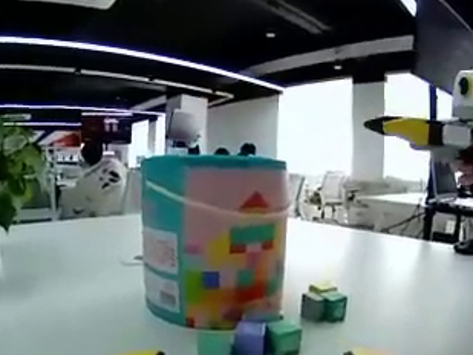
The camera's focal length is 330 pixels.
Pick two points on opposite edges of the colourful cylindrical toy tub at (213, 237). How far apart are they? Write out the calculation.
Actual size ≈ 17.3 cm
Edge pixels: (143, 241), (285, 241)
Size in the image = 285 - 143 = 142 px
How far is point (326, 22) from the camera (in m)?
3.608
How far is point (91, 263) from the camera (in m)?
0.580
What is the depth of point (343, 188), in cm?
459.0
